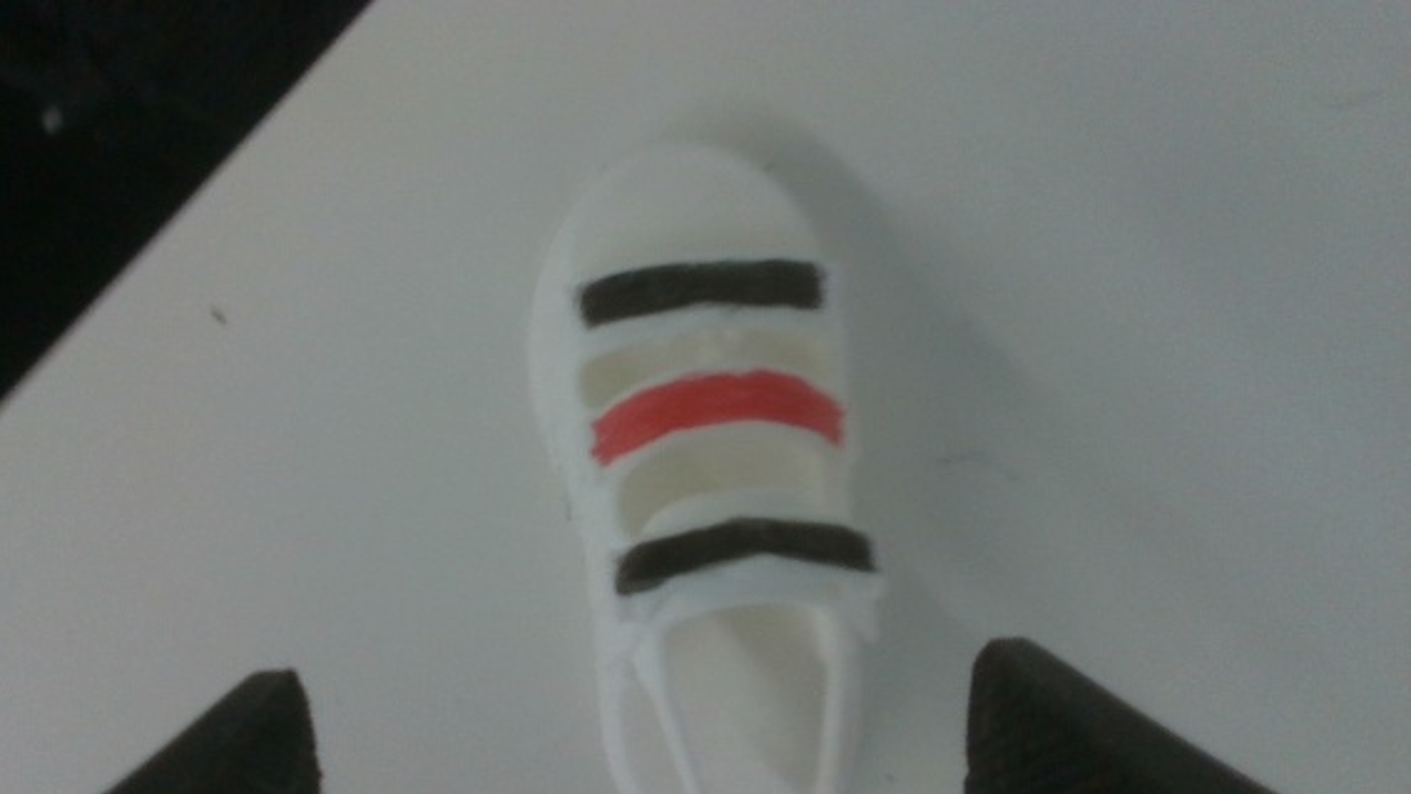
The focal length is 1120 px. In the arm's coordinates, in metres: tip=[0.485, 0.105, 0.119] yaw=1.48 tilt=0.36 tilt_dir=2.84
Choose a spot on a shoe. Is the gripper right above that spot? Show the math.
Shoe: pixel (707, 521)
Where the gripper would land: (615, 610)
Gap right in the picture: about 0.015 m
Gap up in the picture: about 0.015 m
Picture right, in the arm's axes = (cos(yaw), sin(yaw)) = (cos(1.48), sin(1.48)) = (0.091, 0.996)
Picture up, in the arm's axes = (-sin(yaw), cos(yaw)) = (-0.996, 0.091)
Move = gap right * picture right + gap up * picture up = 0.015 * (0.091, 0.996) + 0.015 * (-0.996, 0.091) = (-0.014, 0.016) m
New position = tip + move = (0.485, 0.105) + (-0.014, 0.016) = (0.471, 0.121) m
Length of the move = sqrt((-0.014)^2 + 0.016^2) = 0.021 m
Lined up (within 0.02 m)? 0.021 >= 0.02, so no
